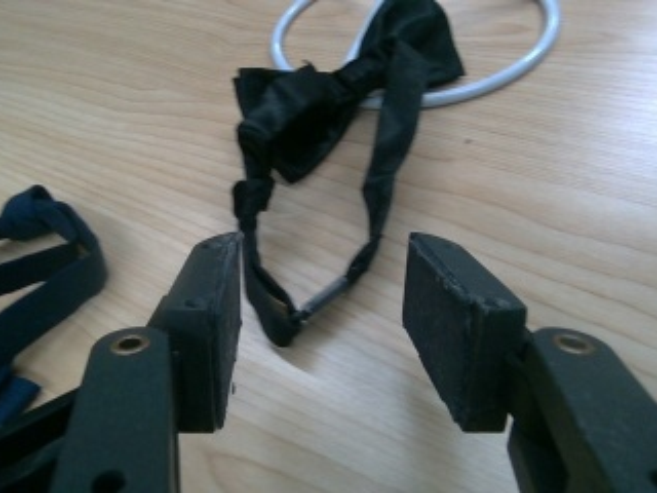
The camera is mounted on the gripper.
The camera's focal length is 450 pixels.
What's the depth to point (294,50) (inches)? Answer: It's roughly 9.1 inches from the lens.
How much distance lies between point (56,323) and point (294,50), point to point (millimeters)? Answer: Approximately 173 millimeters.
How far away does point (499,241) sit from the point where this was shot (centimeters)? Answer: That's 14.7 centimeters.
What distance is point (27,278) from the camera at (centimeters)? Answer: Close to 14.4 centimeters.
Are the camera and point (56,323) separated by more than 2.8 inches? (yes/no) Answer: Yes.
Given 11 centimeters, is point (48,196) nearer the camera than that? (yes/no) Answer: No.
